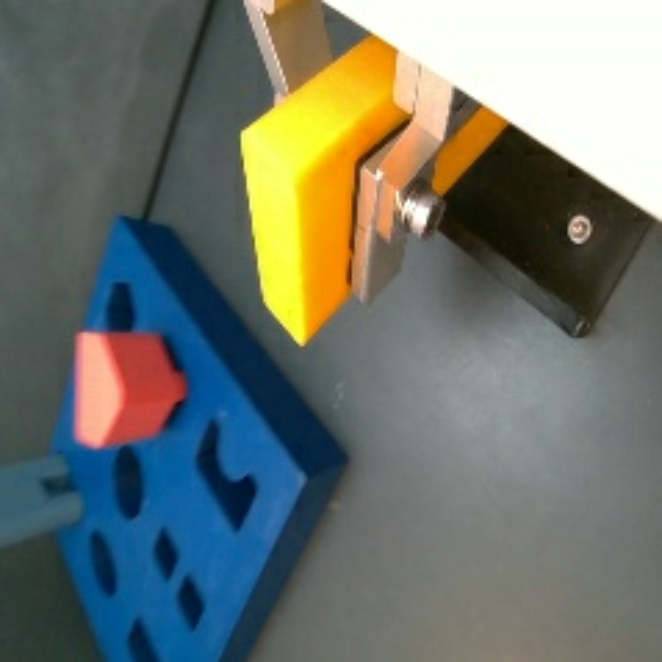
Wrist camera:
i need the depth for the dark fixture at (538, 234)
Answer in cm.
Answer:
21.7 cm
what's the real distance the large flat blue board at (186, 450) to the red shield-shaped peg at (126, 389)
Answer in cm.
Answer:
5.8 cm
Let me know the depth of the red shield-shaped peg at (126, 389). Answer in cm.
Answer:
25.0 cm
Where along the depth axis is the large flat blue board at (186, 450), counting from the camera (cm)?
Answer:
29.1 cm
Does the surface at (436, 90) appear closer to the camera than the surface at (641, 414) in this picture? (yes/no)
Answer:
yes
